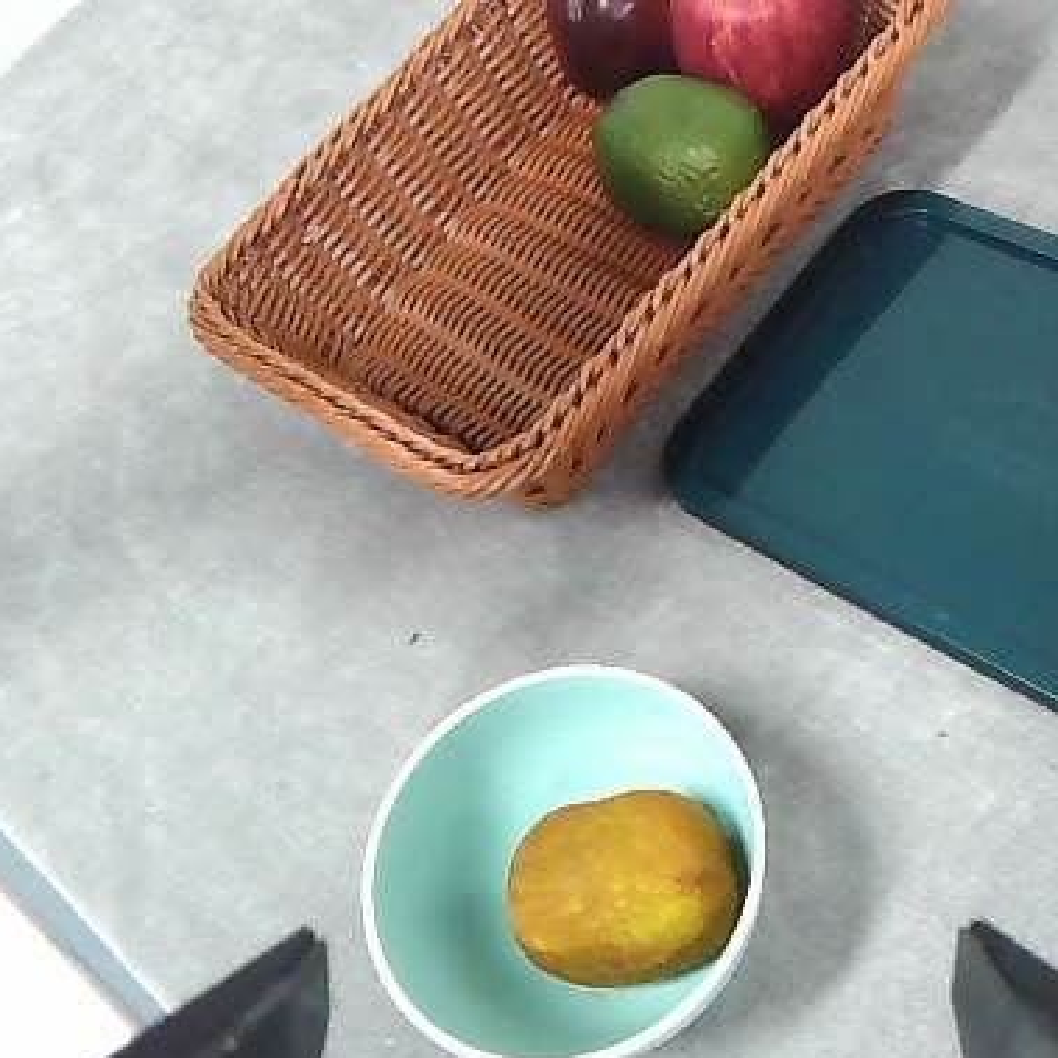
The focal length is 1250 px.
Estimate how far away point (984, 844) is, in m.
0.384
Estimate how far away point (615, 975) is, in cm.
36.5
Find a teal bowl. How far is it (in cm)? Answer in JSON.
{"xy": [450, 872], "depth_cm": 39.3}
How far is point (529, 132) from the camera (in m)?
0.562
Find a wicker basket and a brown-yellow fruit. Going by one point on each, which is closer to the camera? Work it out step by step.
Wicker basket: at (501, 266), depth ~ 53.6 cm
Brown-yellow fruit: at (626, 889), depth ~ 36.2 cm
Comparison: 36.2 < 53.6
Answer: brown-yellow fruit
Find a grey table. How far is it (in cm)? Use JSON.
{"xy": [87, 529], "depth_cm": 54.4}
